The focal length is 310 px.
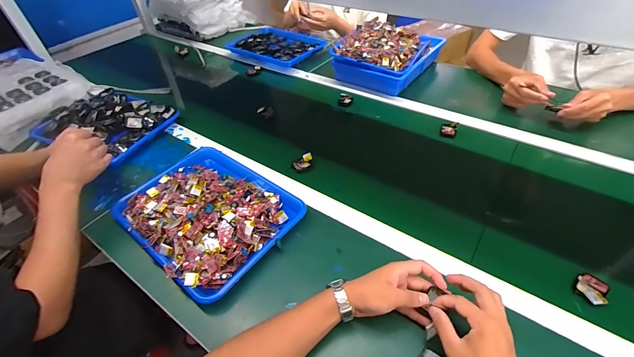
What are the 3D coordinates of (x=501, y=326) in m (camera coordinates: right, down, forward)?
(0.215, 0.171, 0.359)

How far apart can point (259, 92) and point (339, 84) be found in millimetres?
833

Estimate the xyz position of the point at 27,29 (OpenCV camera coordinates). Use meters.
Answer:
(-0.986, -0.505, 1.050)

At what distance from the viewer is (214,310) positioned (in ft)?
1.585

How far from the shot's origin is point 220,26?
1268mm

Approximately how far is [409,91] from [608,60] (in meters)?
0.512

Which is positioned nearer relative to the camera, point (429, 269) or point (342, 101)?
point (429, 269)

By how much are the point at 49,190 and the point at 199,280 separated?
1.004ft

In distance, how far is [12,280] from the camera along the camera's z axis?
47.6 centimetres

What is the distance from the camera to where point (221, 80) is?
1444 millimetres

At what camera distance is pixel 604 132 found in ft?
2.801

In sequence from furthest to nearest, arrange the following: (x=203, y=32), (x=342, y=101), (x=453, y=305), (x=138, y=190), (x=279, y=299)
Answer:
(x=203, y=32), (x=342, y=101), (x=138, y=190), (x=279, y=299), (x=453, y=305)

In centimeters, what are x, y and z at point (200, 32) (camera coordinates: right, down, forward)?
(-46.6, -58.5, 123.8)

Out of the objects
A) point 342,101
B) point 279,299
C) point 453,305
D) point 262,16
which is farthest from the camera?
point 262,16

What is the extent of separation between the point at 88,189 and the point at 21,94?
466mm

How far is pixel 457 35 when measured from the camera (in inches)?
84.52

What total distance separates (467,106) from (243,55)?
2.522 ft

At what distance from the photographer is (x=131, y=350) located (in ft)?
2.361

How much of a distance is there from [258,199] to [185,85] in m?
1.124

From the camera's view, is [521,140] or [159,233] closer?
[159,233]

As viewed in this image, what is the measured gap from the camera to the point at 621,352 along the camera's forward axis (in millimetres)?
411

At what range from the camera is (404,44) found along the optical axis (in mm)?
972
